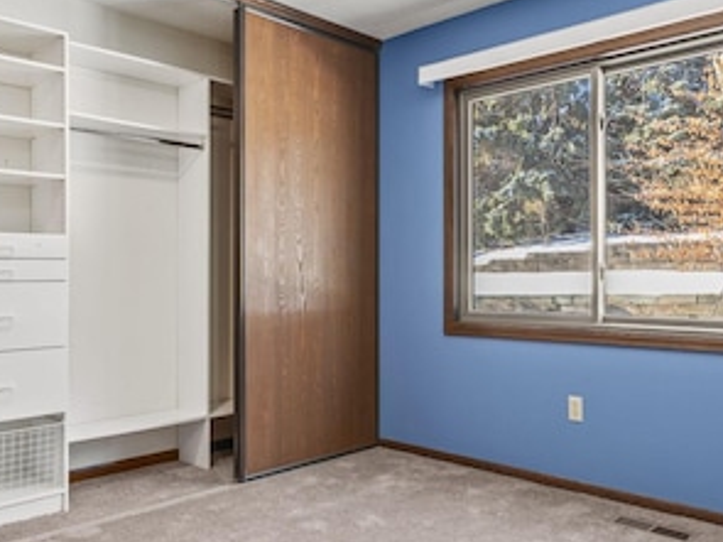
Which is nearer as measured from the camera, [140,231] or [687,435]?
[687,435]

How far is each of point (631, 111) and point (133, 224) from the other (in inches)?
101

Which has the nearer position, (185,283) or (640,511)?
(640,511)

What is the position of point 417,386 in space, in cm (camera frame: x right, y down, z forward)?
(32, 65, 422)

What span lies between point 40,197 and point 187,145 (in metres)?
0.86

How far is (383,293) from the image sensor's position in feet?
14.6

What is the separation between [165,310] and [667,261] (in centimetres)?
260

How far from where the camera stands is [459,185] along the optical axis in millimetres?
4085

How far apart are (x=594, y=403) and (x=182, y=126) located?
256cm

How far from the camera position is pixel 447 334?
406 cm

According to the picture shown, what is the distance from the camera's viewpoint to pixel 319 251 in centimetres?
414

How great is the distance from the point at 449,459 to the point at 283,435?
0.91 metres

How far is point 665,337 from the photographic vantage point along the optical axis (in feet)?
10.4

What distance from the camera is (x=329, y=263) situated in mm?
4196

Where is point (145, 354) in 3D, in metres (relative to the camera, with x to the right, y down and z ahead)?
(-1.15, 0.45, 4.08)

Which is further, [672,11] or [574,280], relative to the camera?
[574,280]

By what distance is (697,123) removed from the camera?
10.4 feet

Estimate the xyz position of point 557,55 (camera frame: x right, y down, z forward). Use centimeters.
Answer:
(93, -102, 351)

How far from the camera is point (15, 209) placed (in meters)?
3.58

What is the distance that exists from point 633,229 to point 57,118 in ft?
8.68

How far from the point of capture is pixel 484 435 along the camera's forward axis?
3877mm
